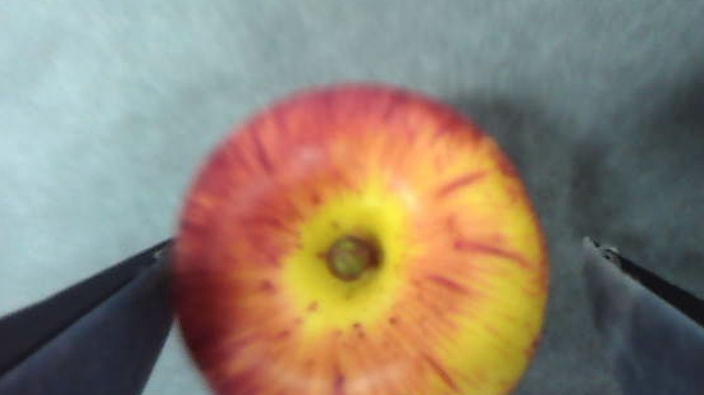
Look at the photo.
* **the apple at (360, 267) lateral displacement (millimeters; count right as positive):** -6
